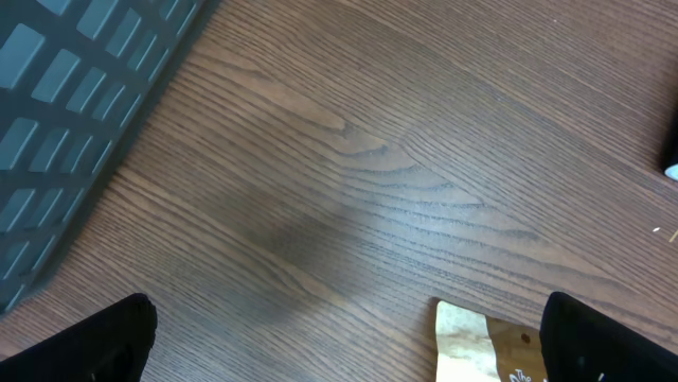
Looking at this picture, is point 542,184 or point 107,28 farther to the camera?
point 542,184

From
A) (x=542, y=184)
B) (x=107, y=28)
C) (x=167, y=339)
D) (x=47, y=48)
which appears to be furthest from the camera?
(x=542, y=184)

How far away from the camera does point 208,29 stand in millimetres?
286

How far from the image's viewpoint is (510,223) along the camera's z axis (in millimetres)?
290

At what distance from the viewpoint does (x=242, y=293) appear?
27.7 centimetres

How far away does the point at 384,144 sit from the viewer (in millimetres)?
288

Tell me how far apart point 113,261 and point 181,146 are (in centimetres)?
10.6

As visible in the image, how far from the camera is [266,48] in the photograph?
0.942 feet

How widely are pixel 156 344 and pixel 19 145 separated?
18.0 cm

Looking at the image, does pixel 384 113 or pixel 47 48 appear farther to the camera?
pixel 384 113

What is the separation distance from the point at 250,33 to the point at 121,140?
0.133 metres

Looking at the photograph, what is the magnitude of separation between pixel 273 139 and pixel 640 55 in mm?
331

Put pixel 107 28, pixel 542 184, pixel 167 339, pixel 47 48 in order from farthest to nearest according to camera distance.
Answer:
pixel 542 184 → pixel 167 339 → pixel 107 28 → pixel 47 48

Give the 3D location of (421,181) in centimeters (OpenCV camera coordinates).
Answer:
(6.7, -0.8, 28.8)

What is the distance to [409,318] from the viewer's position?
28.2cm

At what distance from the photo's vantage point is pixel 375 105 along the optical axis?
289 mm

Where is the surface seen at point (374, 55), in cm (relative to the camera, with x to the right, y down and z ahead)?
(2.9, -11.6, 29.1)

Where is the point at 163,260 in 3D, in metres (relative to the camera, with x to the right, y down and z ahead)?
(-0.143, 0.055, 0.275)

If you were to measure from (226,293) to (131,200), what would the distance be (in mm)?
107

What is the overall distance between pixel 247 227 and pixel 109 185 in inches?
4.55

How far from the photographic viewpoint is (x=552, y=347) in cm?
8.9

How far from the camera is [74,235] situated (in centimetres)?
26.4

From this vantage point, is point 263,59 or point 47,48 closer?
point 47,48
